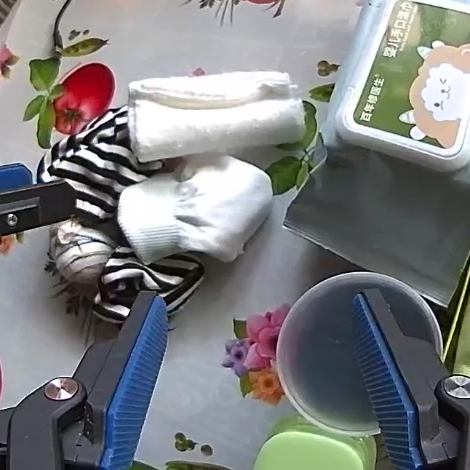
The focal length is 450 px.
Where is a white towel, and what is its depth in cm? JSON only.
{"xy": [230, 109], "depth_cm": 26.0}
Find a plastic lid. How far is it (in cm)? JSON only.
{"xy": [416, 92], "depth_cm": 19.1}
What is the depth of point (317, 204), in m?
0.22
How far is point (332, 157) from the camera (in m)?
0.21
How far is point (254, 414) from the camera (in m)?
0.23
